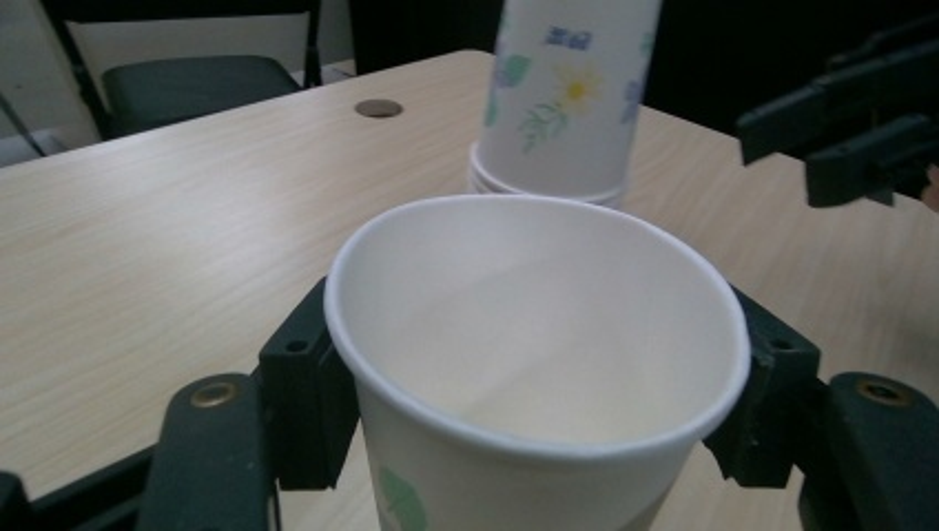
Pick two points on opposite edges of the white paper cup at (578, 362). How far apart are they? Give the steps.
True size: about 5.3 cm
Edges: (348, 362), (747, 362)
Size in the image = 747 - 348 = 399 px
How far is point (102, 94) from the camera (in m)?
1.05
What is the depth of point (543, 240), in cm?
9.6
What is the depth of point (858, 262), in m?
0.36
